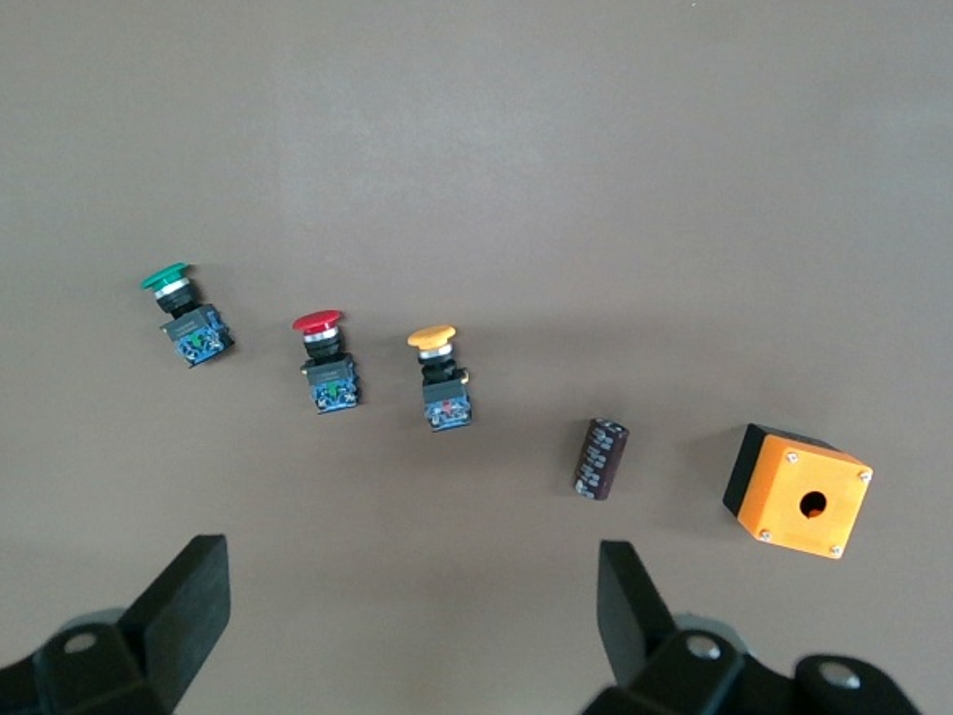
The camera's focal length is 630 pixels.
Q: Does the orange box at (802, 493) lie closer than 900 millimetres to the tips of the claw?
A: yes
